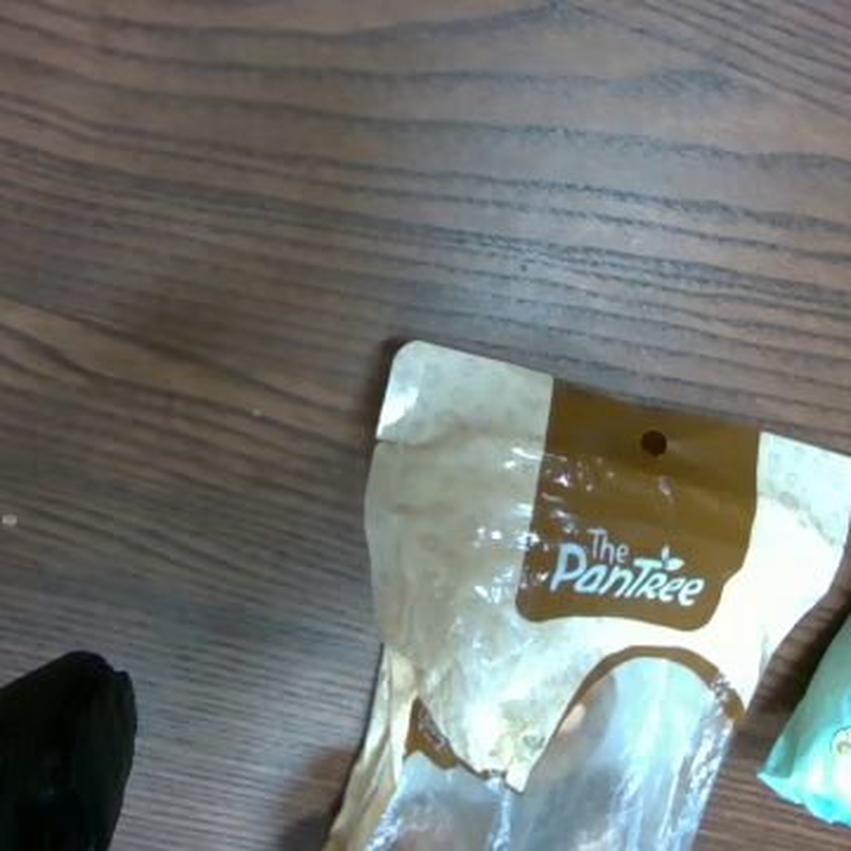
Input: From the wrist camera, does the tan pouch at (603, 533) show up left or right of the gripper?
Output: right
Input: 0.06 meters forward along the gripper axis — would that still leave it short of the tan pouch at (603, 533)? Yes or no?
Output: yes
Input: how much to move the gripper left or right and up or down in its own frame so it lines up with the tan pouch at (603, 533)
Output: 0.030 meters to the right, 0.044 meters down
